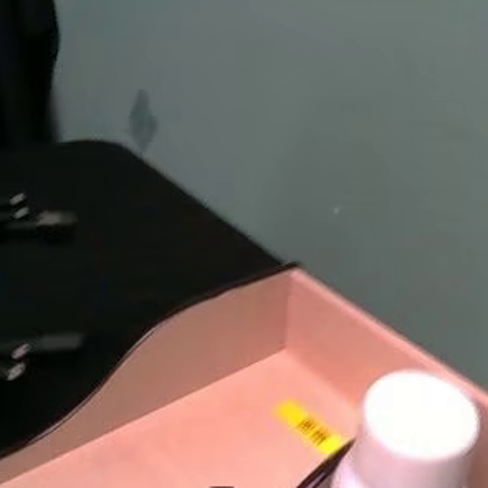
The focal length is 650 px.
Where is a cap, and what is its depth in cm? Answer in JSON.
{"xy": [412, 454], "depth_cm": 17.8}
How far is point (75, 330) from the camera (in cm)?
50.4
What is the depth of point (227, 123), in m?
0.639
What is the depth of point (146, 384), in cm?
31.0
